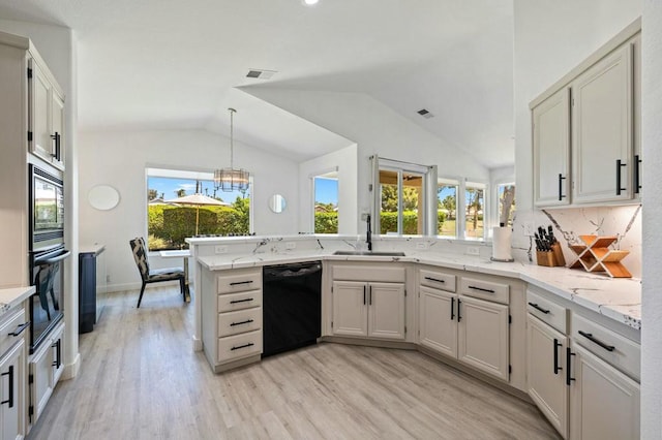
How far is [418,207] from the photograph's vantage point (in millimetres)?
5762

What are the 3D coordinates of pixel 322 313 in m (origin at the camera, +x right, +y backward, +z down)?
(-0.09, -2.98, 0.92)

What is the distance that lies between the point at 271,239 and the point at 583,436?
2.69 m

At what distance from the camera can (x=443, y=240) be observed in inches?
123

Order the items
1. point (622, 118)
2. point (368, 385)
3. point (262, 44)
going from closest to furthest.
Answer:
point (622, 118) → point (368, 385) → point (262, 44)

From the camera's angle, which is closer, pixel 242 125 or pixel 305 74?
pixel 305 74

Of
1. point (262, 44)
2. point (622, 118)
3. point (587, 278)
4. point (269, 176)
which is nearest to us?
point (622, 118)

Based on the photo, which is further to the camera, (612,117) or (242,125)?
(242,125)

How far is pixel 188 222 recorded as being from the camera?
20.2 ft

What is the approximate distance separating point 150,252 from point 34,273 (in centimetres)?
433

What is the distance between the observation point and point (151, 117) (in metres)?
4.65

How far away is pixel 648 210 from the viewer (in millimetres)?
809

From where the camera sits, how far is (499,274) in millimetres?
2139

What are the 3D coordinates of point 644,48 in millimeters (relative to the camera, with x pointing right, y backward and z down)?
(852, -822, -467)

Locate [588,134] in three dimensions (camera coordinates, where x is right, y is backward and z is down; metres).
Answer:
(1.52, -1.79, -0.50)

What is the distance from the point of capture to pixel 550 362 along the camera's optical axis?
1.73 metres

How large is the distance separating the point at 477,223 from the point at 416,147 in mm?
2654

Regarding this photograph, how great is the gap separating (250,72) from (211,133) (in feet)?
9.61

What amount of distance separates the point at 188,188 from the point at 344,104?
3.57 meters

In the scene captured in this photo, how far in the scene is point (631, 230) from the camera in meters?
1.89

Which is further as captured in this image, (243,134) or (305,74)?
(243,134)

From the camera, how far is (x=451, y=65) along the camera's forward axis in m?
3.70

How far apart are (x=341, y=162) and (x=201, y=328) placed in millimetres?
3388
